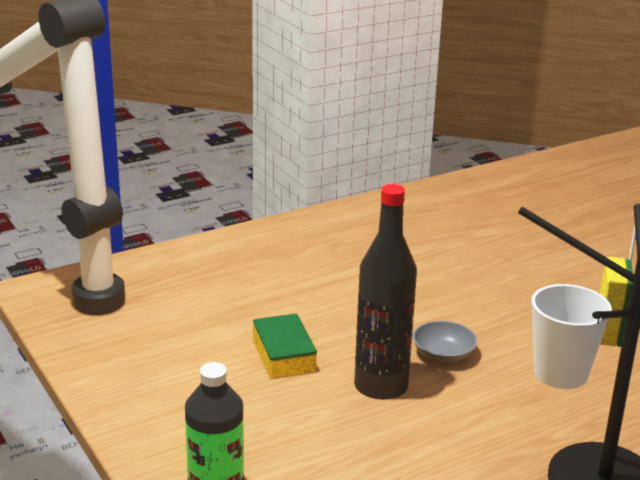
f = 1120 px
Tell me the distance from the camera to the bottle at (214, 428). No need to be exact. 1.3m
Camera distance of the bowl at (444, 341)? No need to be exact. 1.7m
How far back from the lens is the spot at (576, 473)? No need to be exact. 1.4m
